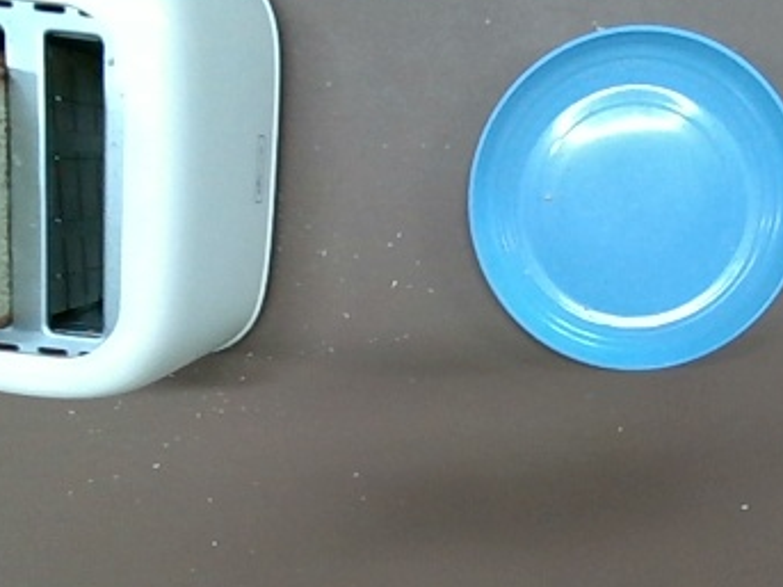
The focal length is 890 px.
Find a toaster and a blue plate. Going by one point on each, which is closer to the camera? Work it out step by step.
Toaster: pixel (133, 35), depth ≈ 36.5 cm
Blue plate: pixel (640, 183), depth ≈ 53.2 cm
Compare the depths: 36.5 < 53.2
Closer: toaster
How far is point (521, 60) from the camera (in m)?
0.52
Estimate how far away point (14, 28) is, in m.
0.37
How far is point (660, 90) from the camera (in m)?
0.52
